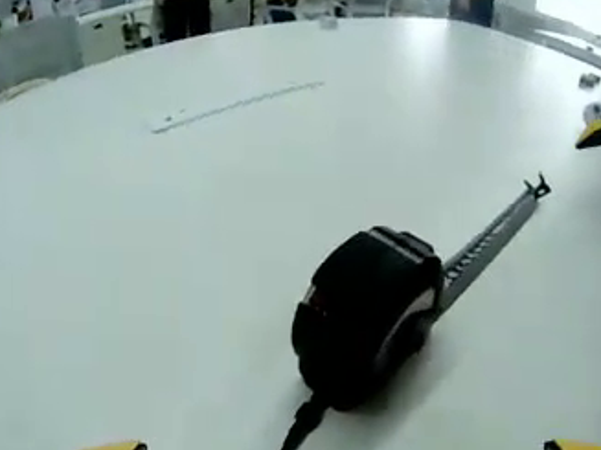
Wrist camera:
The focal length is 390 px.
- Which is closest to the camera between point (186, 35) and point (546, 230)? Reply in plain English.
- Point (546, 230), it seems.
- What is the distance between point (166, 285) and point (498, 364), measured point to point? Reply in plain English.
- About 0.24 meters apart.
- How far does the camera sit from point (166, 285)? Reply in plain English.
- Around 0.27 meters.
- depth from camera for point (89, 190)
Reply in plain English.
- It's about 0.38 meters away.
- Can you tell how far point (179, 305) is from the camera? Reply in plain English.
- About 0.26 meters from the camera.
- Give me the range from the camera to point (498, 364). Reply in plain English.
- The camera is 0.21 meters from point (498, 364).
